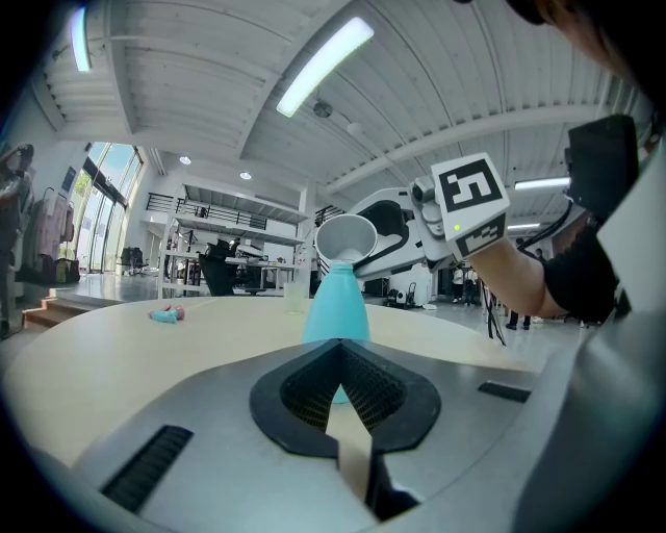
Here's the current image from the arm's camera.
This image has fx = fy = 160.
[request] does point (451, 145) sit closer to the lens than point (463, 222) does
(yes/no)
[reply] no
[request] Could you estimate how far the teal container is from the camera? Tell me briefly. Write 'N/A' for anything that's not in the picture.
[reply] Its depth is about 15cm.
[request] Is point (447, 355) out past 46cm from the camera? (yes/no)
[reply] no
